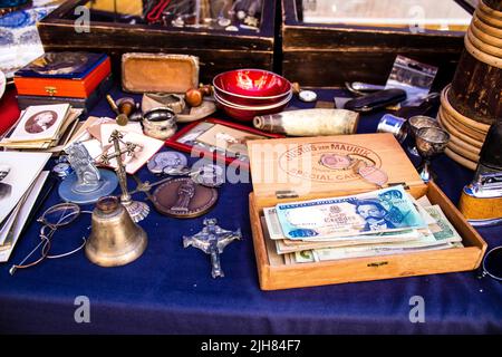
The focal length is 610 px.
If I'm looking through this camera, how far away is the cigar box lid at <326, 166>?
Roughly 0.685 meters
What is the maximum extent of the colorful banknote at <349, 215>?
Roughly 0.141 meters
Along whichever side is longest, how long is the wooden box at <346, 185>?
Roughly 0.258 meters
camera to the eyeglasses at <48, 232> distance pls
Roughly 0.638 meters
